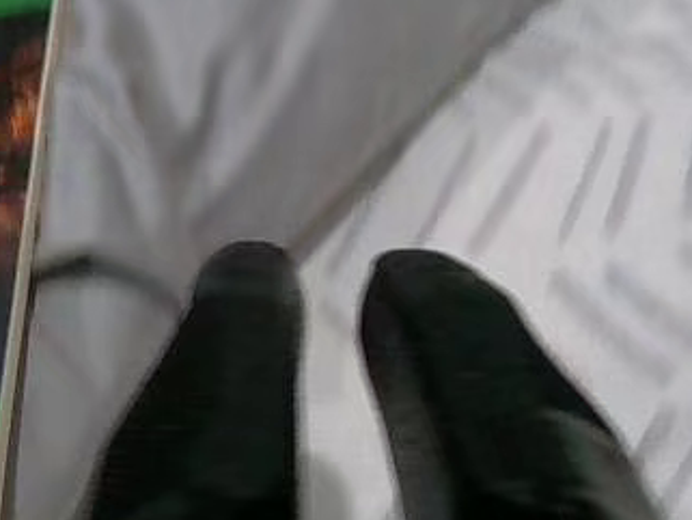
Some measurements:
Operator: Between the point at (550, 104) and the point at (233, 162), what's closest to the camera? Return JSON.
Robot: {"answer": "point at (233, 162)"}
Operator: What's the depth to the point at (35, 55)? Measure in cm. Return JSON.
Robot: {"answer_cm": 15.0}
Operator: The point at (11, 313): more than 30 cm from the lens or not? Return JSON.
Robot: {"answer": false}
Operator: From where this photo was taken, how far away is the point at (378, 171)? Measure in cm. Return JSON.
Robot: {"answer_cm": 20.3}
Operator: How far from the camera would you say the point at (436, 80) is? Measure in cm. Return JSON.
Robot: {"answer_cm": 20.2}
